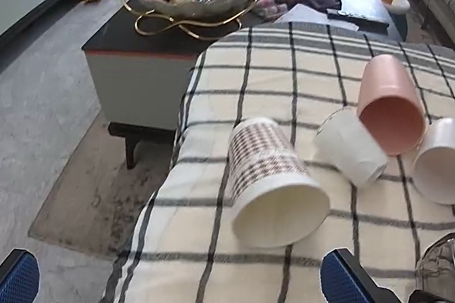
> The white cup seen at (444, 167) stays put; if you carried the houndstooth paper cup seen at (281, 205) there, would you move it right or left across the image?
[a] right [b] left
a
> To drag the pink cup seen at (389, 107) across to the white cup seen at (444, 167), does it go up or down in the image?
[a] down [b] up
a
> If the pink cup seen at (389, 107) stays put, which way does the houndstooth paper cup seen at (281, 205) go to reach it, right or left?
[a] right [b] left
a
